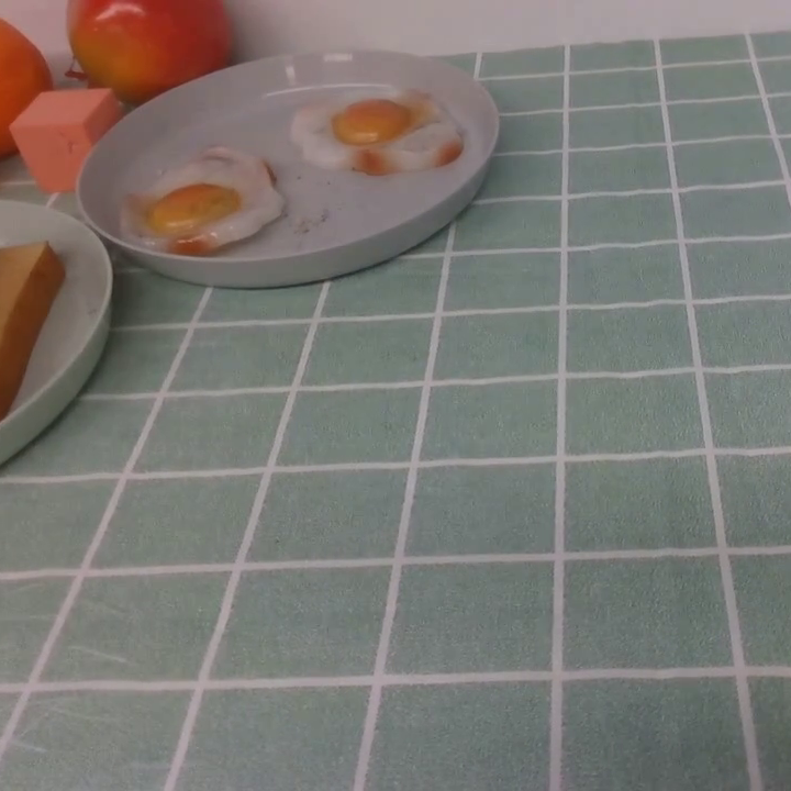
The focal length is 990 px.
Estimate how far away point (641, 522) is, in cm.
29.4
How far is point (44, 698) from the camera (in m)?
0.270
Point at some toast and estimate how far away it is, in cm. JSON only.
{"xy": [11, 287], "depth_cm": 38.1}
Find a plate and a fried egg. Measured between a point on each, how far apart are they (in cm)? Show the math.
Plate: at (363, 215), depth ≈ 42.7 cm
Fried egg: at (377, 130), depth ≈ 46.7 cm
Offset across the image ≈ 4.8 cm
Depth offset = 46.7 - 42.7 = 4.0 cm
Distance = sqrt(offset across the image^2 + depth offset^2) = sqrt(4.8^2 + 4.0^2) = 6.2 cm
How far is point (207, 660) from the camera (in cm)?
27.4
